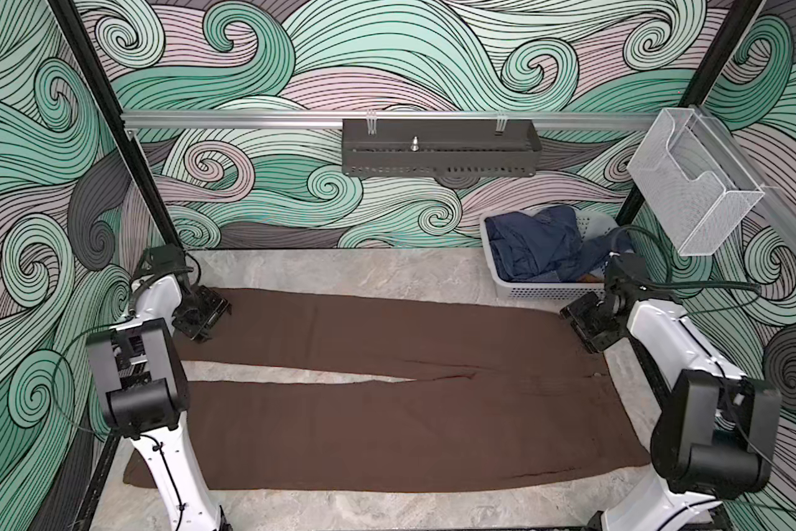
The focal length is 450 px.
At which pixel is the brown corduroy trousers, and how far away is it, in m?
(519, 411), 0.928 m
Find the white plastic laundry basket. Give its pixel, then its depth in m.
(589, 223), 1.209 m
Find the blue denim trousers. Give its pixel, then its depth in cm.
(545, 244), 114.8 cm
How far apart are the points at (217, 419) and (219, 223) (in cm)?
54.4
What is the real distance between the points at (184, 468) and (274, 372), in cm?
40.7
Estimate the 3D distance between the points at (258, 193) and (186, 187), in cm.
17.9
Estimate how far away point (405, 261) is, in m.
1.23
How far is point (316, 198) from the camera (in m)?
1.18
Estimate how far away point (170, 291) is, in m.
0.72
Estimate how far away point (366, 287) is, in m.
1.18
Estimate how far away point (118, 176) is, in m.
1.02
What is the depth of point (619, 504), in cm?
62.7
